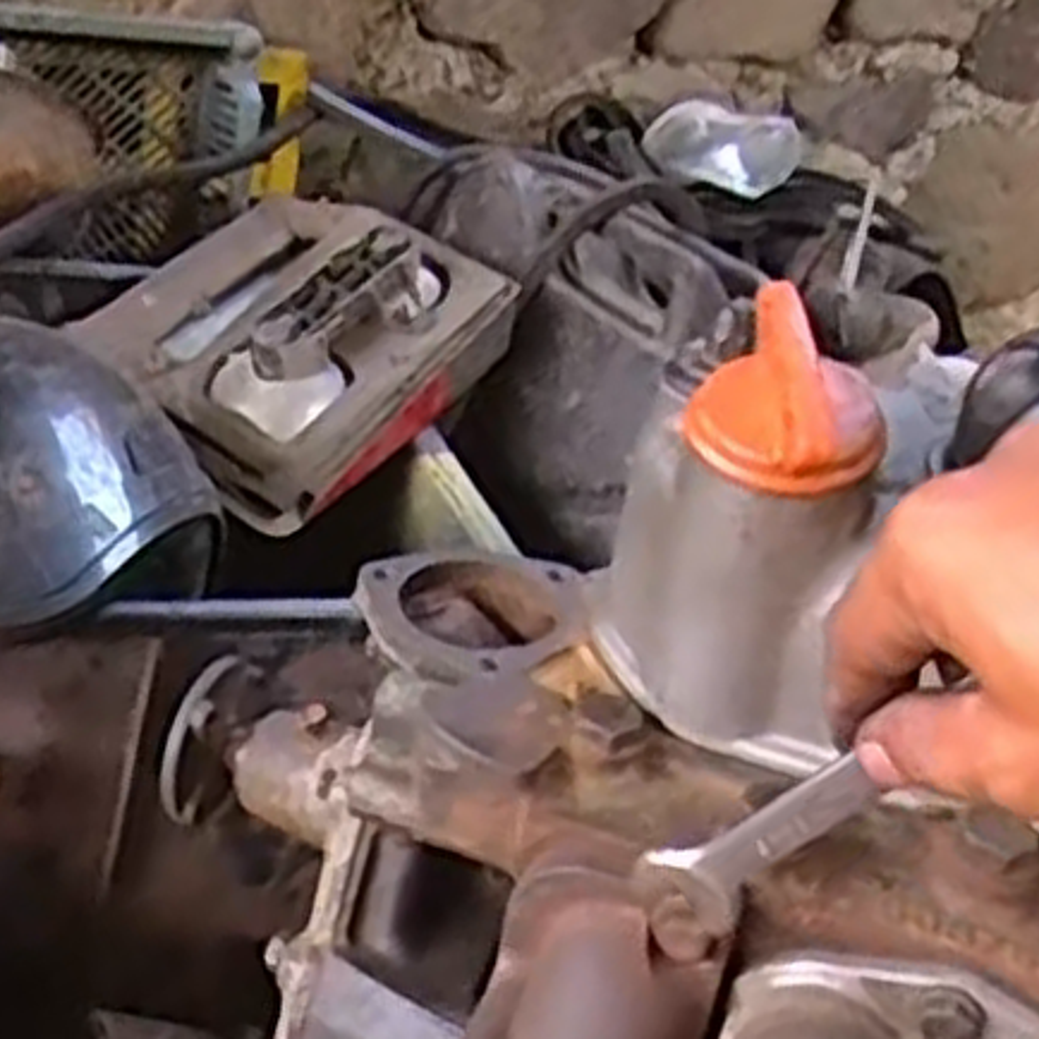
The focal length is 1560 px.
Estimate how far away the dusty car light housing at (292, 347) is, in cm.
99.1
